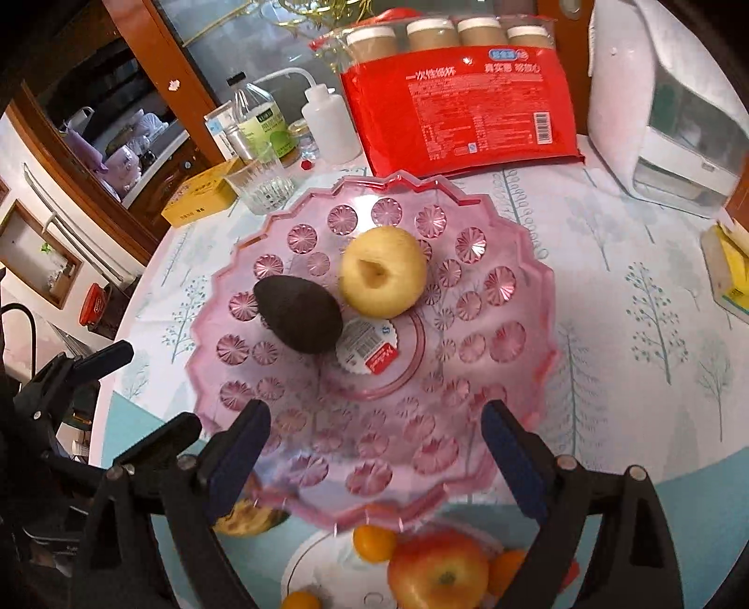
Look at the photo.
Along the image's vertical axis, the yellow box at pixel <204, 195> is displaced from the dark avocado in this direction: up.
In this picture, the yellow box at pixel <204, 195> is positioned, with respect to the apple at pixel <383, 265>, to the left.
In terms of distance from the viewer, the yellow box at pixel <204, 195> is, compared with the apple, farther.
To get to the spot where the apple at pixel <383, 265> is, the dark avocado at pixel <300, 311> should go, by the camera's axes, 6.2 centimeters to the right, 3.2 centimeters up and 1.1 centimeters back.
